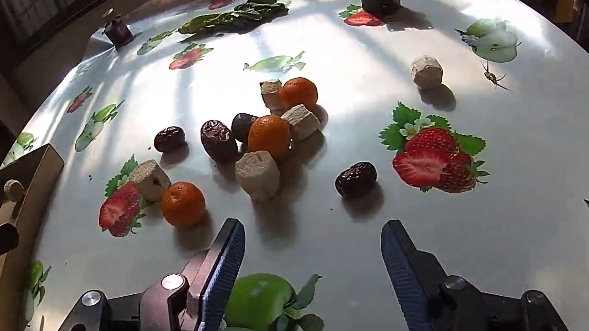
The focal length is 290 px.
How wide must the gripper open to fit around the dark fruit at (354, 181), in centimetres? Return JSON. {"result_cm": 2.7}
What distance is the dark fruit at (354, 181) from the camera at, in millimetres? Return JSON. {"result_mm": 177}
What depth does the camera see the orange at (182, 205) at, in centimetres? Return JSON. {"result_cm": 17.9}
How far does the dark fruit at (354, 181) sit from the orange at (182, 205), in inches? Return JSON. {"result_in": 4.5}
